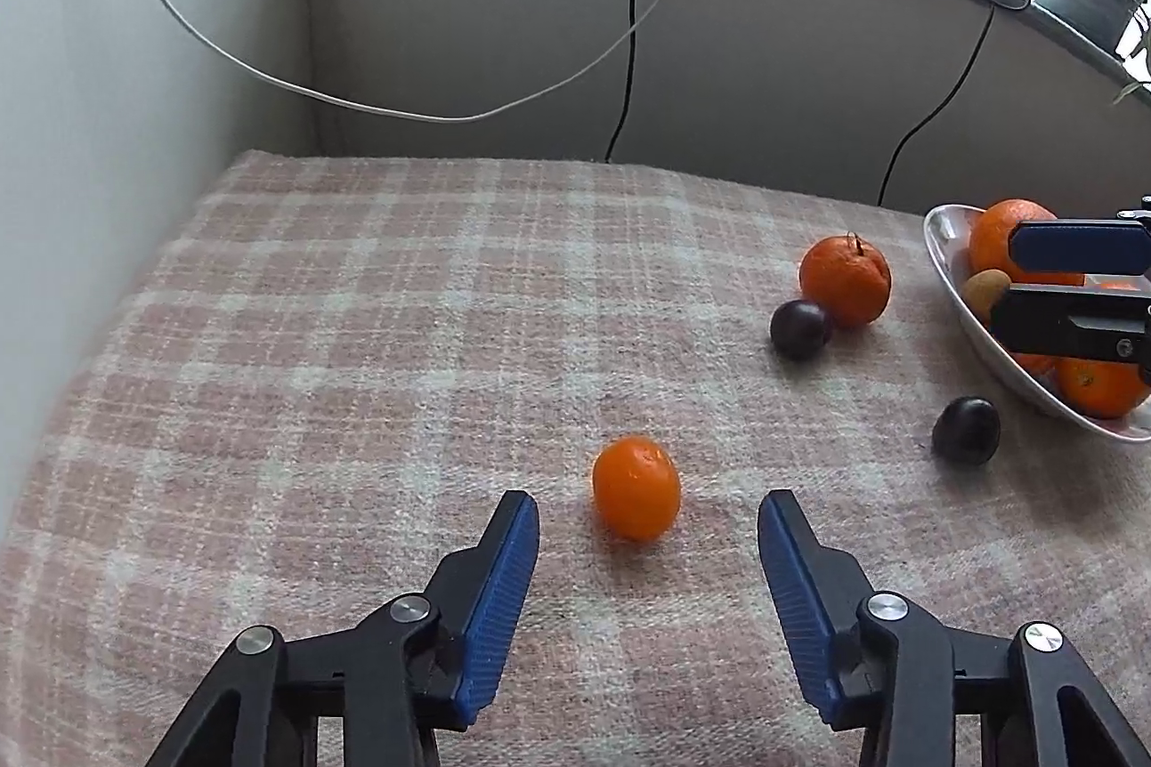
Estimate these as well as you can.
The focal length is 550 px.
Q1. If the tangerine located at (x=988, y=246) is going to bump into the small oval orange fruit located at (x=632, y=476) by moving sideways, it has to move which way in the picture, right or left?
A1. Left

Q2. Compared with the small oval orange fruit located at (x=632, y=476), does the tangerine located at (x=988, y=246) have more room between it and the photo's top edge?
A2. No

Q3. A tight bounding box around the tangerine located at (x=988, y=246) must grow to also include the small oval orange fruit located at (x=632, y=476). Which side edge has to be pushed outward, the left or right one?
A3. Left

